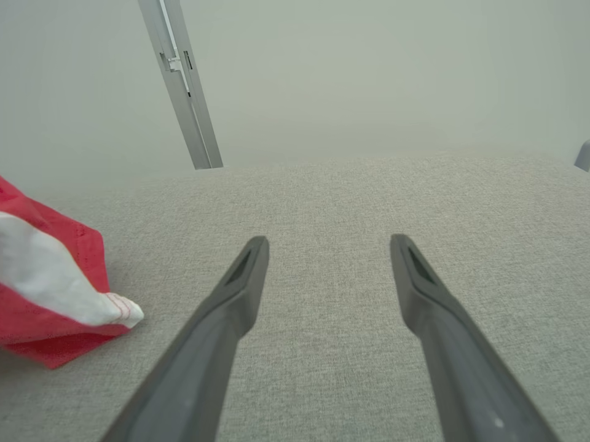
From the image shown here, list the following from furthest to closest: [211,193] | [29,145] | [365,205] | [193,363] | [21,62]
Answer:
[29,145] → [21,62] → [211,193] → [365,205] → [193,363]

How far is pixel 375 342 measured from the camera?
190 millimetres

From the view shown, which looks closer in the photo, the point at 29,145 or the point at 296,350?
the point at 296,350

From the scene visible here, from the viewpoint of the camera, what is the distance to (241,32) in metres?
0.613

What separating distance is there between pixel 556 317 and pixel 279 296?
190mm

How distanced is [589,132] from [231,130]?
0.891 meters

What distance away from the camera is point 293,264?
25.3 cm

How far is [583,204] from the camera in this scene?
0.937 feet

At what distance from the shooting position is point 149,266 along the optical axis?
0.272 meters

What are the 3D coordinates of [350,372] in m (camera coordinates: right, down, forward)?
(0.033, 0.090, 0.179)

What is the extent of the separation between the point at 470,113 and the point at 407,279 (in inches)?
29.80

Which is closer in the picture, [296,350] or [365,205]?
[296,350]

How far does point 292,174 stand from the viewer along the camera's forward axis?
0.406 m

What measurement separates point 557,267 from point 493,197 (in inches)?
4.15

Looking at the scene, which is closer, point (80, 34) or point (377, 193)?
point (377, 193)

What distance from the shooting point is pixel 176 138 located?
0.746 meters

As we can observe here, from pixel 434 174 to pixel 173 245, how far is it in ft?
0.998

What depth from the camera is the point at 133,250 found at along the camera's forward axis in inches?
11.48

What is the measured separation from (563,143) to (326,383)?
90.3 cm

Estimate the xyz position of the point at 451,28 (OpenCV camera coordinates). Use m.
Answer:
(0.318, -0.392, 0.586)

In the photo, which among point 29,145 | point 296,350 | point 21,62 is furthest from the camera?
point 29,145

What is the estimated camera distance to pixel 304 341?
0.197 meters

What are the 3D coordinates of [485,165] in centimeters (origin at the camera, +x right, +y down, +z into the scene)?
(24.7, -7.2, 37.5)
